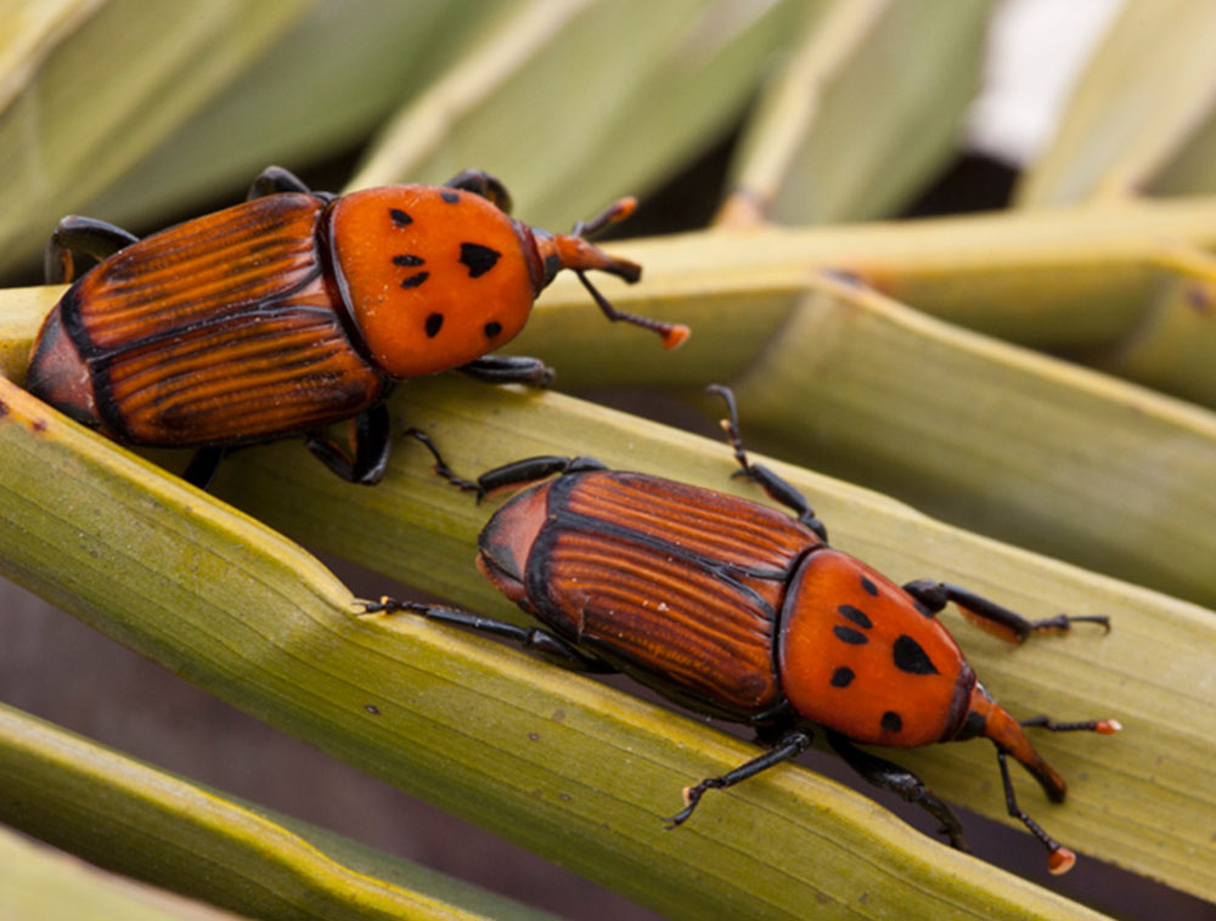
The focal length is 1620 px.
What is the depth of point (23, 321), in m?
0.08
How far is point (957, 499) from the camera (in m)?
0.09
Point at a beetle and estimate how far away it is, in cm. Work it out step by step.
Position in the image: (744, 622)
Edge pixels: (416, 434), (1109, 732)
Apparent size = sqrt((1109 - 416)^2 + (732 - 434)^2) = 754 px
Real size ≈ 3.9 cm
Distance from the camera = focal length * real size / apparent size = 1620 * 3.9 / 754 = 8.4 cm
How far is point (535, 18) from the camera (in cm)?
9.8
